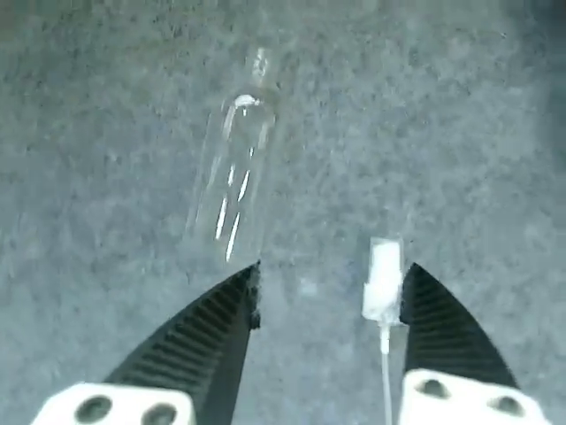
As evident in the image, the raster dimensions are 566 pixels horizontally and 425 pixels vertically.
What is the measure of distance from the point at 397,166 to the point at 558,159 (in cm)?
7.5

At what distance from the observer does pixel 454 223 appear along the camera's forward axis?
20.6cm

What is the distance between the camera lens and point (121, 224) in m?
0.25

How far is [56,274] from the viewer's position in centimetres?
26.2

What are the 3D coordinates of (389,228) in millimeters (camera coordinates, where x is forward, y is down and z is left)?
(213, 9, -57)

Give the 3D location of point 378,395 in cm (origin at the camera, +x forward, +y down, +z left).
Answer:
(22.3, 10.2, -5.4)

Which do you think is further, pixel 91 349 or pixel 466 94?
pixel 91 349

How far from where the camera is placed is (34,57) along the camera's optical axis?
24.9 centimetres

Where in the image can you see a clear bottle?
(234, 177)

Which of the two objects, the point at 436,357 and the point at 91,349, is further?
the point at 91,349

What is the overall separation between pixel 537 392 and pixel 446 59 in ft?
0.58

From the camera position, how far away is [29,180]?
25.9cm

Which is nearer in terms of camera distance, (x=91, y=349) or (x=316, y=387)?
(x=316, y=387)

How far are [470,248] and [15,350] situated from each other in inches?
11.77

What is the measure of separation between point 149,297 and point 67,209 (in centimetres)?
7.7

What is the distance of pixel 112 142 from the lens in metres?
0.24

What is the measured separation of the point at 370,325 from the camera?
0.723ft

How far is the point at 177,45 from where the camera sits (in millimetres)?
229
